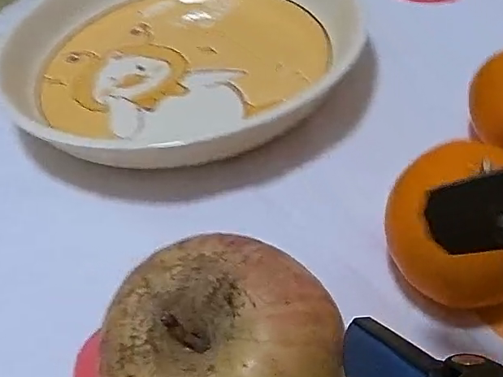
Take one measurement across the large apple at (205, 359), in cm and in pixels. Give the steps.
Actual size ≈ 6.5 cm
Edges: (99, 359), (341, 359)
Apparent size = 341 - 99 = 242 px
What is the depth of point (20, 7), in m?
0.770
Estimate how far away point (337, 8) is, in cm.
30.7
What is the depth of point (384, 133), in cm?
27.1
